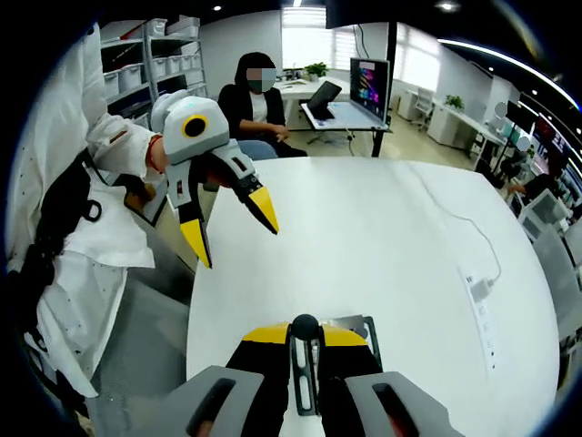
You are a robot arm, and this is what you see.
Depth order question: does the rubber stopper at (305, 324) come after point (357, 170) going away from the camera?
No
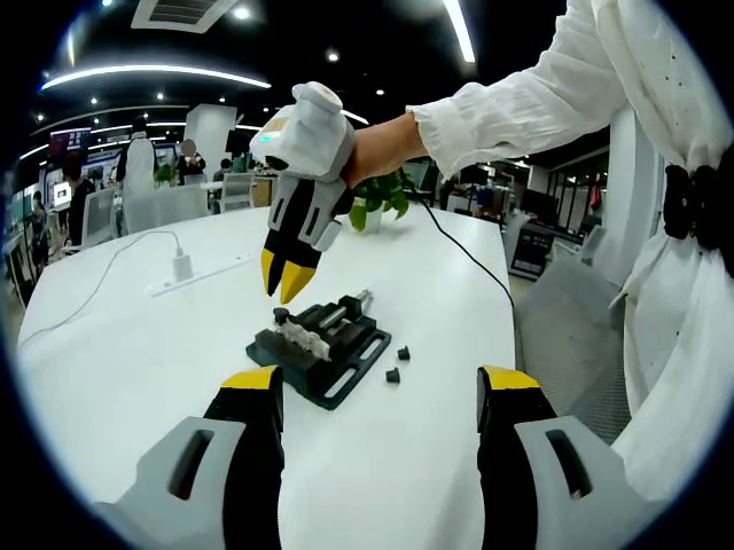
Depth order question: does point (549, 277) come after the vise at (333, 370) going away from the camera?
Yes
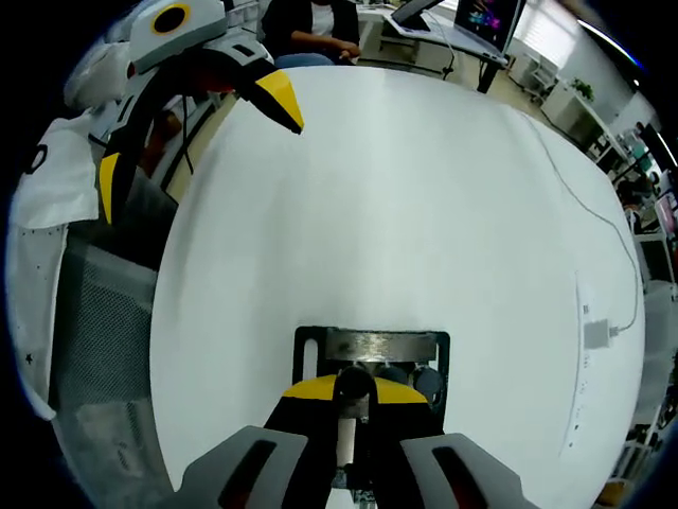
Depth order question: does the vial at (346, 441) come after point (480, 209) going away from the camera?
No
